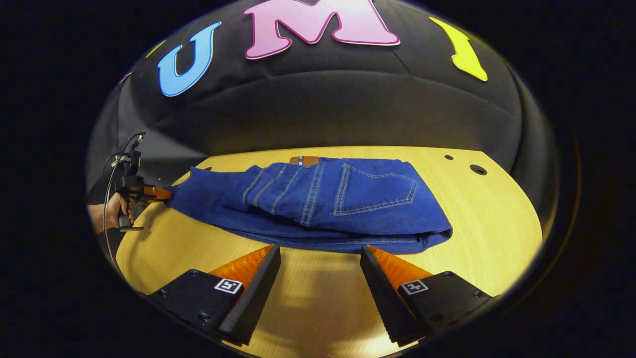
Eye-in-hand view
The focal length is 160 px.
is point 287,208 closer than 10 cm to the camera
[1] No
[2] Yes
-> 1
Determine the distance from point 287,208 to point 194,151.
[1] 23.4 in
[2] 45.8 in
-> 1
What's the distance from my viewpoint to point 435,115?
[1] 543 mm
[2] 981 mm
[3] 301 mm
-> 3
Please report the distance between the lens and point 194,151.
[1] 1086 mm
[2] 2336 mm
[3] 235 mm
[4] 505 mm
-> 4
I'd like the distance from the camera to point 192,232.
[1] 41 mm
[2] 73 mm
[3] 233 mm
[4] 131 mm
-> 3
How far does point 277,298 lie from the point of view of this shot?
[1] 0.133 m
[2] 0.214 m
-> 1
